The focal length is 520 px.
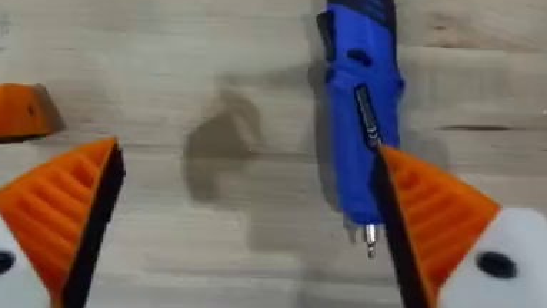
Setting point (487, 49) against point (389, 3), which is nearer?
point (389, 3)

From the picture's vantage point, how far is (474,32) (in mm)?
397

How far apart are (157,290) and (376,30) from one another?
0.251 metres

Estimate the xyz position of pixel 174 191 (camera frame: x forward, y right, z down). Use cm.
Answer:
(39.8, -7.6, 2.9)

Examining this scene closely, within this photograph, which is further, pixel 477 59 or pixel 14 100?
pixel 477 59

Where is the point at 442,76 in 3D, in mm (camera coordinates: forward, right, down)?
(399, 125, -59)

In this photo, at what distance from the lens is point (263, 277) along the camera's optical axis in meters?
0.406

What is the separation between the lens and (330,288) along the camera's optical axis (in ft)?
1.343

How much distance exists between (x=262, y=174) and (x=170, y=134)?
0.249ft

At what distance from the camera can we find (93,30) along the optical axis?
1.260ft

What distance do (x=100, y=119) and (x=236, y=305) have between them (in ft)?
0.580

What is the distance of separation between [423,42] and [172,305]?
0.907 ft

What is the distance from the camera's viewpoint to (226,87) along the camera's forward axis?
392 mm

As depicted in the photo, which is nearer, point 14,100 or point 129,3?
point 14,100

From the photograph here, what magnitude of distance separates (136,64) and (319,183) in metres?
0.166

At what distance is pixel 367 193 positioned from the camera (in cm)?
35.9

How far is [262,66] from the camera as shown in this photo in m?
0.392

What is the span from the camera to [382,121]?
14.07 inches

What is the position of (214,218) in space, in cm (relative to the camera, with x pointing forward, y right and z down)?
(40.1, -4.5, 4.9)

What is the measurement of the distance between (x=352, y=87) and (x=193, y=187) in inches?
5.54

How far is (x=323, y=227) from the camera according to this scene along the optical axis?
40.5cm
